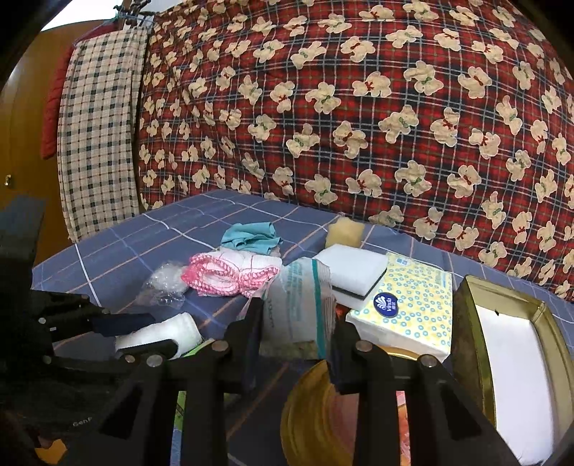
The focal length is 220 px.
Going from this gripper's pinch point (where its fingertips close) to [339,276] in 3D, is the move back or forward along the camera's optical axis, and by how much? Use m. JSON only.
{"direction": "forward", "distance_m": 0.034}

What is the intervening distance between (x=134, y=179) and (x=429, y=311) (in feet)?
3.359

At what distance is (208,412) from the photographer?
46mm

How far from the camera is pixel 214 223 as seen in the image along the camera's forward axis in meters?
0.402

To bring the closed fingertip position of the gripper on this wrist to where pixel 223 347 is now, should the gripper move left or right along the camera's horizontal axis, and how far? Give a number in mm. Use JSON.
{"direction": "left", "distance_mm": 26}

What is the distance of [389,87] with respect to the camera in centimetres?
29.5

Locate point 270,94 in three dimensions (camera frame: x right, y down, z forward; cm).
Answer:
(-4.3, -34.1, 40.7)

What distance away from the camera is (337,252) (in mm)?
192

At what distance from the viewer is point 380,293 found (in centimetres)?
17.7

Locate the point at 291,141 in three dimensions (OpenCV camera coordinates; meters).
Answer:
(0.004, -0.229, 0.442)

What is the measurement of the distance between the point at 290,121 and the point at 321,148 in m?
0.093

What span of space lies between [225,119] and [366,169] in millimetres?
373

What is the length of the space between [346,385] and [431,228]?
1.435ft

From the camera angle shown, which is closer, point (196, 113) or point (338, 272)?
point (338, 272)

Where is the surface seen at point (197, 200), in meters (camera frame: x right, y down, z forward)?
(-0.235, -0.118, 0.516)

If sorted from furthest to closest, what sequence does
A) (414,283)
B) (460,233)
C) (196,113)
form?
(196,113)
(460,233)
(414,283)

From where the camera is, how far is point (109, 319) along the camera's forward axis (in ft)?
0.399

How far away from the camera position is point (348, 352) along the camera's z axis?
7.7 centimetres

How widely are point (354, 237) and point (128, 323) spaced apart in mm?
253

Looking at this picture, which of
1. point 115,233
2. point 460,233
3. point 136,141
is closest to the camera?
point 115,233

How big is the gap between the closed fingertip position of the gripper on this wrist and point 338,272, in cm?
5.4

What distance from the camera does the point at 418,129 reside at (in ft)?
1.020

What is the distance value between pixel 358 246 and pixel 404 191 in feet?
0.705

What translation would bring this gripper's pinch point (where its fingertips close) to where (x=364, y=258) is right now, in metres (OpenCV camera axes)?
(0.063, -0.027, 0.053)

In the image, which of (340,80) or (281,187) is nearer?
(340,80)

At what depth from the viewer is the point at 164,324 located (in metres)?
0.154

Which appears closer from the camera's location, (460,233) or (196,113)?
(460,233)
